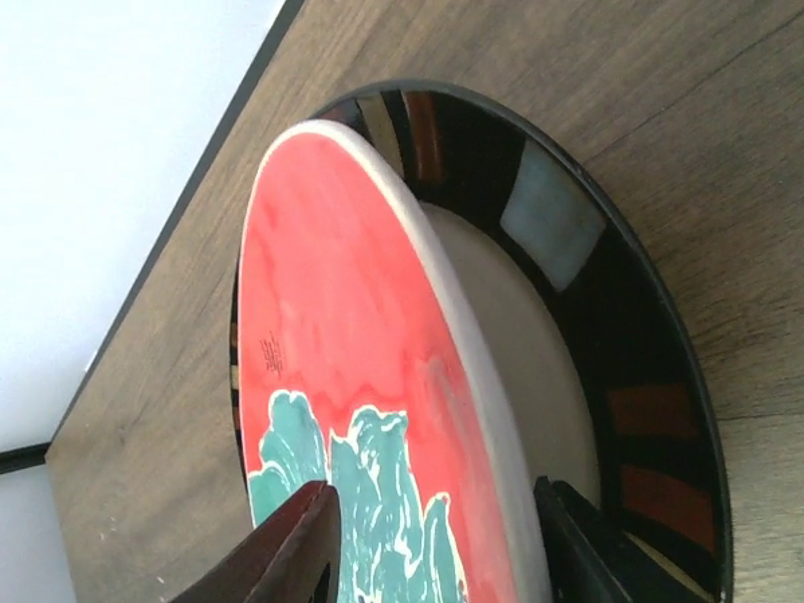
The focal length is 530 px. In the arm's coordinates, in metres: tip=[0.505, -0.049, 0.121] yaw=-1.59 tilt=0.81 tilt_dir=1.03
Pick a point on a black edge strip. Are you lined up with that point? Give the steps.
Black edge strip: at (266, 50)
Going straight down, the gripper lands at: (645, 413)
Offset right in the image ≈ -0.233 m
Offset up in the image ≈ 0.184 m
Image right, in the arm's axes = (cos(yaw), sin(yaw)) = (cos(-1.59), sin(-1.59)) = (-0.019, -1.000)
Image up, in the arm's axes = (-sin(yaw), cos(yaw)) = (1.000, -0.019)
Move = offset right × image right + offset up × image up = -0.233 × (-0.019, -1.000) + 0.184 × (1.000, -0.019) = (0.188, 0.230) m
Target = tip + move = (0.505, -0.049) + (0.188, 0.230) = (0.693, 0.181) m
Distance to move = √(0.188² + 0.230²) = 0.297 m
Lined up (within 0.02 m)? 0.297 ≥ 0.02, so no
